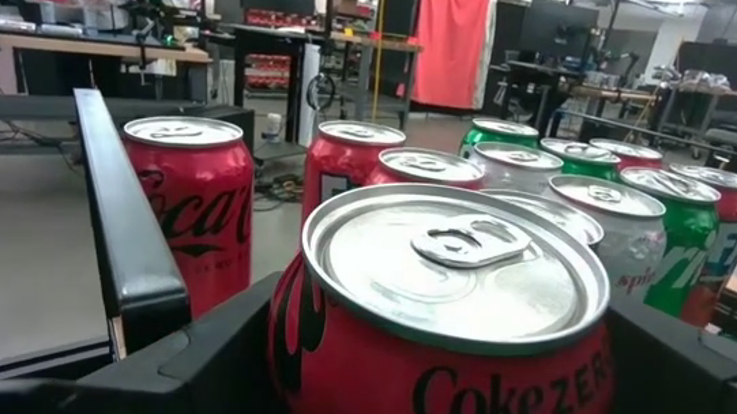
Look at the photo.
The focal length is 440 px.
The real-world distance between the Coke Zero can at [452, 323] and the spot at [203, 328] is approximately four centimetres.
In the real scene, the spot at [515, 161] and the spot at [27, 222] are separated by two hundred fifty centimetres, point to point.
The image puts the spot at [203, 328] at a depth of seven centimetres.
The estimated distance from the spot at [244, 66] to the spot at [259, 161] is sixty-eight centimetres.
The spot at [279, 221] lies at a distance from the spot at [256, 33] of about one hundred thirty-six centimetres.
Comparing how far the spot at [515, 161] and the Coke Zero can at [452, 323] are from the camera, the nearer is the Coke Zero can at [452, 323].
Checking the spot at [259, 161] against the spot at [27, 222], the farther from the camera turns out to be the spot at [259, 161].
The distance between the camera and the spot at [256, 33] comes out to three hundred centimetres.
